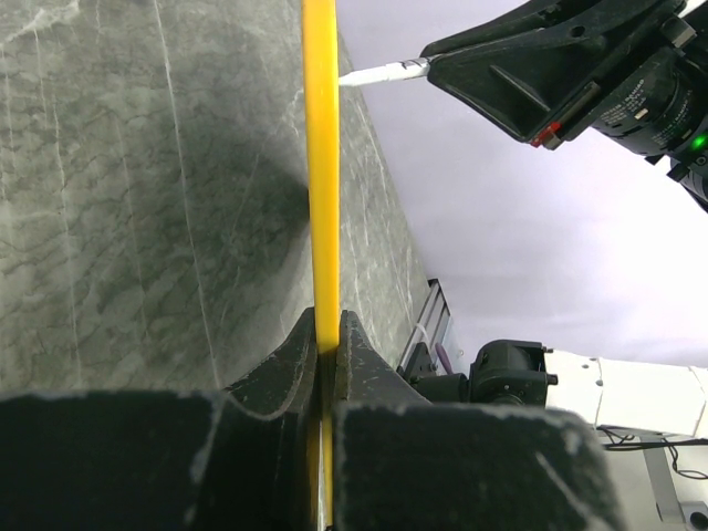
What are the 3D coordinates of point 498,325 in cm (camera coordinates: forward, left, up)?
(75.3, -25.4, -10.0)

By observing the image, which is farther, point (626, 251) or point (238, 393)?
point (626, 251)

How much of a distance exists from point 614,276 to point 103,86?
701mm

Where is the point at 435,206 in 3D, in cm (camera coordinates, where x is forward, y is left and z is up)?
(69.3, -13.2, 9.9)

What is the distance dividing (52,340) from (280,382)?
0.471 ft

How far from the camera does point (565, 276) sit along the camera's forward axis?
68.4 centimetres

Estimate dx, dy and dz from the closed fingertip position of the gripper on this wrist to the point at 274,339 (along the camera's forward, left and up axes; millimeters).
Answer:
(160, 49, -33)

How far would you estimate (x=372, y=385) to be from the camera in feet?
0.270

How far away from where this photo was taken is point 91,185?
0.685 ft

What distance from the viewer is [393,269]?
57.0 centimetres

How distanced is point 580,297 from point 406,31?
0.491 meters

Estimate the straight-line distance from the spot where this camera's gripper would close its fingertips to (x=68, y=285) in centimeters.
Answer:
12.5

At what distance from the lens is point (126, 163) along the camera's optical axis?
0.756 ft

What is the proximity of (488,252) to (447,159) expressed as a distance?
0.165 m

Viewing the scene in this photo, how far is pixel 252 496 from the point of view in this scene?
0.049m

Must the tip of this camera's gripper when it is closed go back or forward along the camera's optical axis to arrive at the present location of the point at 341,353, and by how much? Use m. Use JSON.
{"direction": "back", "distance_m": 0.048}

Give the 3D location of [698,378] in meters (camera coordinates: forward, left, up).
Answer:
(0.393, -0.318, -0.102)

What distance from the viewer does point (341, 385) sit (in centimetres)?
8.3

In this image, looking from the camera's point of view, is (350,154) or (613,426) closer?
(613,426)

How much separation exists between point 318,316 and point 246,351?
19.2cm

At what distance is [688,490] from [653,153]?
2.142ft

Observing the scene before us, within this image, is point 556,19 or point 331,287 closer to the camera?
point 331,287

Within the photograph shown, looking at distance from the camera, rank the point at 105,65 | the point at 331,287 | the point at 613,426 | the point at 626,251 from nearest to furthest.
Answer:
the point at 331,287 < the point at 105,65 < the point at 613,426 < the point at 626,251

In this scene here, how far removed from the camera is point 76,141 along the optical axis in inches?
8.15

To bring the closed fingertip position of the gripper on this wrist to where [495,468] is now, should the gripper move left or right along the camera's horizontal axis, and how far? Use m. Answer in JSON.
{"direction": "right", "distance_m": 0.016}

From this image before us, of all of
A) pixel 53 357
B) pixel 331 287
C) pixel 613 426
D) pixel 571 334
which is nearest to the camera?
pixel 331 287

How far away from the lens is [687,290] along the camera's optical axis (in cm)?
64.4
